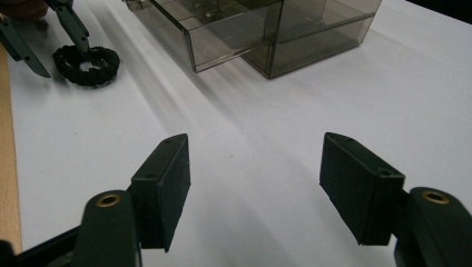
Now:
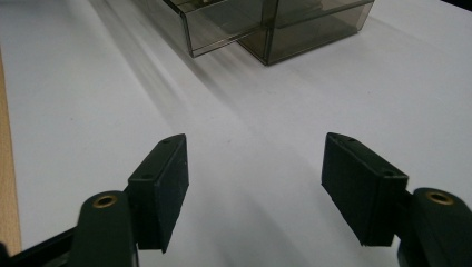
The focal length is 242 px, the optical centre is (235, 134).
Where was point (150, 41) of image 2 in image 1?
[154, 56]
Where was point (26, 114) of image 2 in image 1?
[31, 128]
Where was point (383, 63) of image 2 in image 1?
[385, 76]
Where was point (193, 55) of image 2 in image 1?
[196, 70]
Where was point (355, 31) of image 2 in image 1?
[356, 44]
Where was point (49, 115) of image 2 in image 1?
[54, 129]
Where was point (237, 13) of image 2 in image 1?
[240, 29]
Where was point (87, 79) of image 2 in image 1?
[92, 93]
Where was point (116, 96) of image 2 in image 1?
[120, 110]
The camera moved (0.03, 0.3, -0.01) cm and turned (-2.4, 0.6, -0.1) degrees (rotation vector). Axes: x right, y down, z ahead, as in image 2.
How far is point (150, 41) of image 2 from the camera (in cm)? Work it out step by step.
In image 1: (154, 56)
Lens distortion: small
Without the rotation = (154, 56) rotated by (2.4, -0.6, 0.1) degrees = (150, 44)
Shift in y = 44 - 41 = 3 px, too small to triangulate
Depth ≈ 23.6 cm
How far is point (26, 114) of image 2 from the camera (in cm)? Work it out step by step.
In image 1: (31, 128)
Lens distortion: small
Without the rotation = (31, 128) rotated by (2.4, -0.6, 0.1) degrees = (26, 117)
Shift in y = 117 - 114 = 3 px, too small to triangulate
Depth ≈ 17.0 cm
